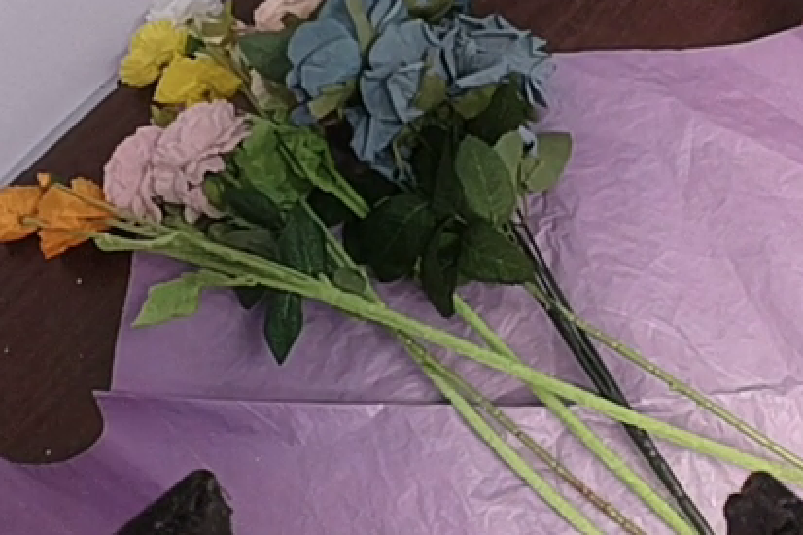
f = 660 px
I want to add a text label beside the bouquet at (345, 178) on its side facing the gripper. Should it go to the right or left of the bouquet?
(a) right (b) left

(a)

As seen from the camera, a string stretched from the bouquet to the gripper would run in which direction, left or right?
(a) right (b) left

(a)

